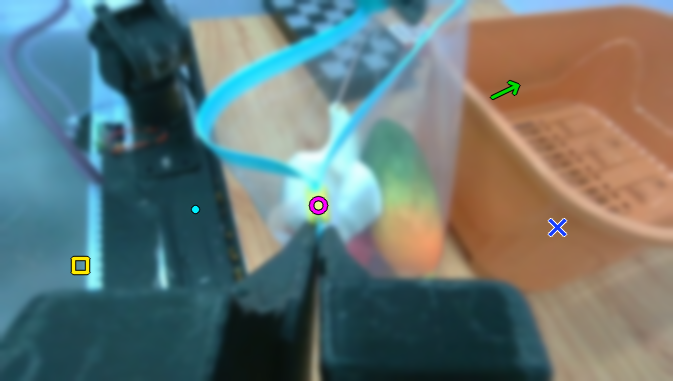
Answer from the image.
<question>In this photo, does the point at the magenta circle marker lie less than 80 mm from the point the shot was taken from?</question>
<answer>No</answer>
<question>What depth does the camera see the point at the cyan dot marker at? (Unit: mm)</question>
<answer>About 375 mm</answer>
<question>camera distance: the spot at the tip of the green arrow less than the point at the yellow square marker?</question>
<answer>No</answer>
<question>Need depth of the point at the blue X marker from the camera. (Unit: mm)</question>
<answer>About 248 mm</answer>
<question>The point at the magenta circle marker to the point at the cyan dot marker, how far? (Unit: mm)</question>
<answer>About 285 mm</answer>
